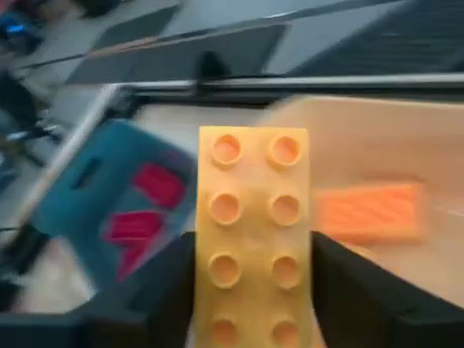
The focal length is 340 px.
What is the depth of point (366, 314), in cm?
6.9
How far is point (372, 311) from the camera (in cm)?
6.6
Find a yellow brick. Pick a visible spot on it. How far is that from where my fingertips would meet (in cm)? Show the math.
Where the fingertips would meet: pixel (251, 247), depth ~ 10.9 cm
Yellow brick: pixel (252, 245), depth ~ 9.3 cm
Ahead = object depth - fingertip depth = 9.3 - 10.9 = -1.6 cm
Right of the fingertips ~ -0.1 cm
Down from the fingertips ~ -0.3 cm
Straight-line distance = sqrt(ahead**2 + right**2 + down**2) = sqrt((-1.6)**2 + (-0.1)**2 + (-0.3)**2) = 1.6 cm
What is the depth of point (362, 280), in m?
0.072
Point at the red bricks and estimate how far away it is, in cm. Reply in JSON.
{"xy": [134, 225], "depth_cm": 34.8}
